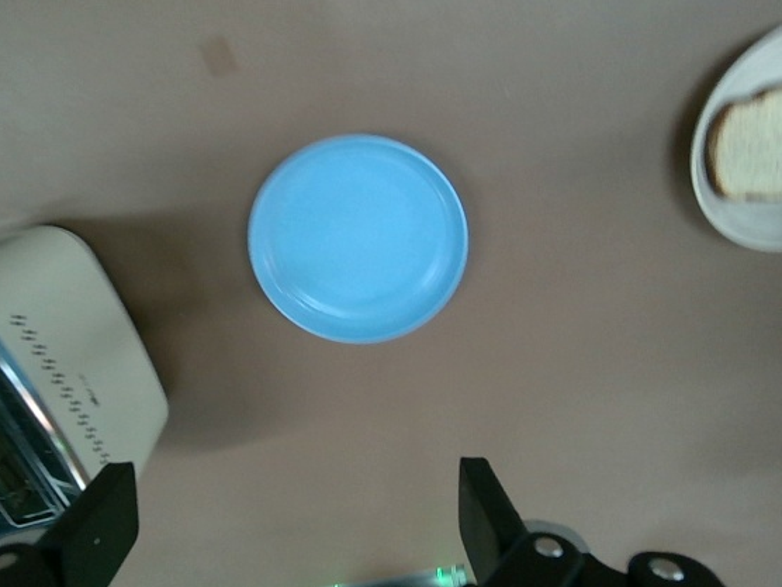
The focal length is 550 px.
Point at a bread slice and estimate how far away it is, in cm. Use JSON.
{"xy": [746, 131], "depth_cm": 46.5}
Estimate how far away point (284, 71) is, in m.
0.47
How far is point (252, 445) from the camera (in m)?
0.61
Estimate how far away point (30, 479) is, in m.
0.41
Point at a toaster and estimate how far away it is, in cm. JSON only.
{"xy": [14, 354], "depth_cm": 37.8}
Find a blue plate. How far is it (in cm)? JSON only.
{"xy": [357, 238], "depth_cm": 51.3}
